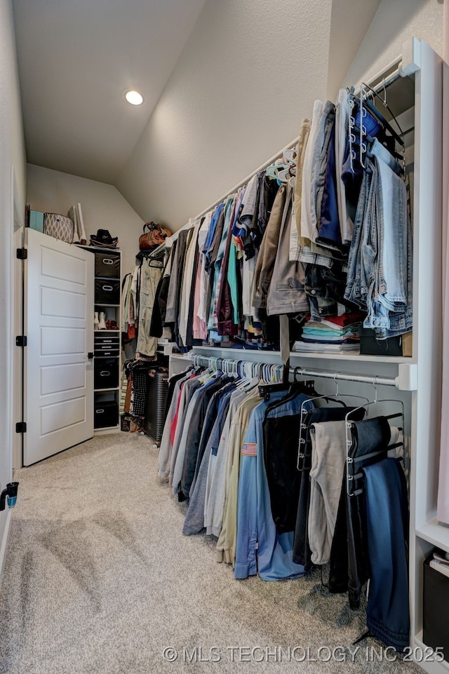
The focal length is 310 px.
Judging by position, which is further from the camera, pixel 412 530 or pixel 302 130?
pixel 302 130

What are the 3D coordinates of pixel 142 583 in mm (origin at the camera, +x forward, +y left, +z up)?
(1446, 381, -1137)

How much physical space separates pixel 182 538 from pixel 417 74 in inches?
91.3

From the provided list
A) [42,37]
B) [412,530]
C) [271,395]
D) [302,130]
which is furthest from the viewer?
[42,37]

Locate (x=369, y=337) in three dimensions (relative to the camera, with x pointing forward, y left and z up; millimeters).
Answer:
(1233, -571, 0)

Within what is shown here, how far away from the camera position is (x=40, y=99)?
253cm

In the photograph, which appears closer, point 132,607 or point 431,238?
point 431,238

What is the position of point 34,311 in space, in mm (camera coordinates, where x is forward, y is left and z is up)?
(2832, 1723, 235)

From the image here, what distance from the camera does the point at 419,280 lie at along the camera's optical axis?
1.05 meters

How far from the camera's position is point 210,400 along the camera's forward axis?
1.81 metres

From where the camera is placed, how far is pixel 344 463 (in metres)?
1.18

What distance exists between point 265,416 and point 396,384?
22.0 inches

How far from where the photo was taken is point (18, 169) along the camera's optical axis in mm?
2396

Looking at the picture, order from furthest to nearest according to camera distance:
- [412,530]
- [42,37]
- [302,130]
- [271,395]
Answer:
[42,37]
[271,395]
[302,130]
[412,530]

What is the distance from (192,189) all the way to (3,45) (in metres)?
1.62

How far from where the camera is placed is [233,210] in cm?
173

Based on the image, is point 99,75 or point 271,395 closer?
point 271,395

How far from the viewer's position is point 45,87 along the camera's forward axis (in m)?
2.39

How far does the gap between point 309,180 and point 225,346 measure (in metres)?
1.24

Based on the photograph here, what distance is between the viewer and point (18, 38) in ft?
6.61

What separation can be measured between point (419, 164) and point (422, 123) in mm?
147

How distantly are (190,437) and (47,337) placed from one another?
1.92m

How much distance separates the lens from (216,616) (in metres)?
1.26
